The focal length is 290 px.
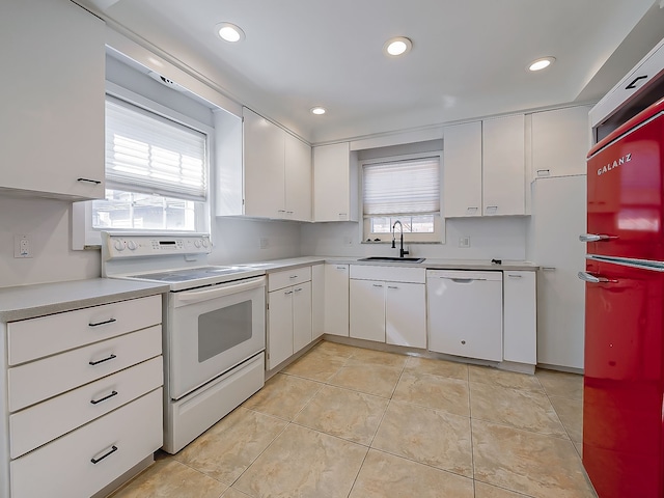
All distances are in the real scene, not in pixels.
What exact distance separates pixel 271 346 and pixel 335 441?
3.00 ft

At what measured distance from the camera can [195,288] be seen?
1.66 meters

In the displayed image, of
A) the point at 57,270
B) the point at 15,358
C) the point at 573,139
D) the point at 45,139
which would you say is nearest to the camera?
the point at 15,358

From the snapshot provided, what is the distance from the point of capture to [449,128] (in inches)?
116

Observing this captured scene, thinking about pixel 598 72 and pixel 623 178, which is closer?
pixel 623 178

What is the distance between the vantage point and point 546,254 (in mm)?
2443

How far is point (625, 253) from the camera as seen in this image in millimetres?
1026

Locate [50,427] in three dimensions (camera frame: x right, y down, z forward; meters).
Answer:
(-1.05, 0.67, 1.07)

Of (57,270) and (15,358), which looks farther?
(57,270)

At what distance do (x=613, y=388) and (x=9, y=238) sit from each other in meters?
2.74

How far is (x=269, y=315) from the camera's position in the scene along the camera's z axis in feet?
7.69

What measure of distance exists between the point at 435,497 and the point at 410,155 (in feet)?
10.3

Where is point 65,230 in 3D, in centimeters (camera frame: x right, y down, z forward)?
(-148, -10, 161)

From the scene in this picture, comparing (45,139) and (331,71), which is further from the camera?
(331,71)

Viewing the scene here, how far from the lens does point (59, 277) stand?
61.9 inches

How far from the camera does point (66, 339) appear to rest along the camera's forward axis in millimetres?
1122

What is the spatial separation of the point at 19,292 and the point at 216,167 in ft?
5.26

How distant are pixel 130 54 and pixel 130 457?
212cm

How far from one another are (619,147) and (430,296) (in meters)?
1.91

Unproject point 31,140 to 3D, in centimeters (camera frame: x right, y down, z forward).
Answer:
(-130, -47, 125)

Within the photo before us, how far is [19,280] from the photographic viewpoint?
4.68 feet

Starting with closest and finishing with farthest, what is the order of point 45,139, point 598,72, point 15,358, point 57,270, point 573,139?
1. point 15,358
2. point 45,139
3. point 57,270
4. point 598,72
5. point 573,139

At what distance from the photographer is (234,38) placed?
73.5 inches
